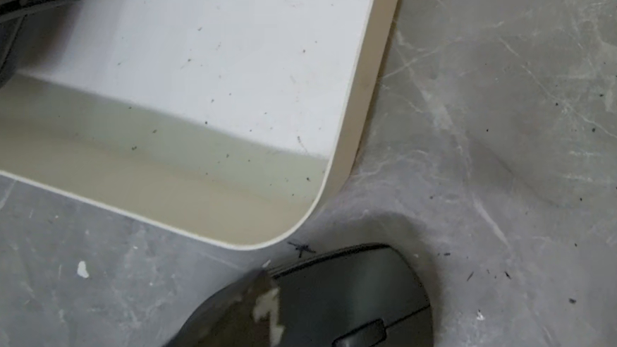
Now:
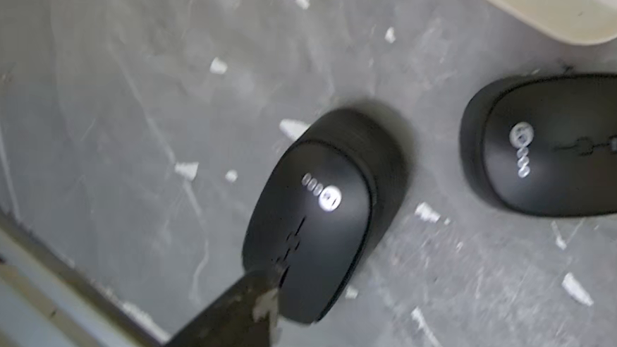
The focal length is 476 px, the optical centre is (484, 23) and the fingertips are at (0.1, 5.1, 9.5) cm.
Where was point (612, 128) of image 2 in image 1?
[340, 326]
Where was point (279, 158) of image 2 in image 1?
out of view
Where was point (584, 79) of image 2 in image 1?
[309, 268]
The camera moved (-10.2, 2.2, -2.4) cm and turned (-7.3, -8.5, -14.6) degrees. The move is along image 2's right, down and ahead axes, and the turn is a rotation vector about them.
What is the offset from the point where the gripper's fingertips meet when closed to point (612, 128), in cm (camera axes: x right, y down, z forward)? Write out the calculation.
Match in image 1: (340, 326)
Lens distortion: small
With the camera's turn undone = (340, 326) rotated by (7.3, 8.5, 14.6) degrees = (364, 205)
Shift in x = 364 - 612 = -248 px
Pixels from centre = 364 - 484 = -120 px
Depth = (focal length · move right - pixels from centre · move ahead) / shift = (476 · (-10.2) - (-120) · (-2.4)) / (-248) = (-4855.2 - 288) / (-248) = -5143.2 / (-248) = 20.7 cm
Right of the camera ≈ 5.6 cm
Down from the camera ≈ 4.2 cm
From the fingertips = (right, down, depth) - fingertips = (5.6, 4.2, 20.7) - (0.1, 5.1, 9.5) = (5.5, -0.9, 11.2) cm
Would closing now pinch that exact spot? no
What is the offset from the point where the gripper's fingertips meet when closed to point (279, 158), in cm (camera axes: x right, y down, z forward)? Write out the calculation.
Match in image 1: out of view, so can't triangulate
Depth ≈ 23.4 cm
Right of the camera ≈ -10.1 cm
Down from the camera ≈ 6.2 cm
From the fingertips = (right, down, depth) - fingertips = (-10.1, 6.2, 23.4) - (0.1, 5.1, 9.5) = (-10.2, 1.1, 13.9) cm
Would closing now pinch that exact spot? no
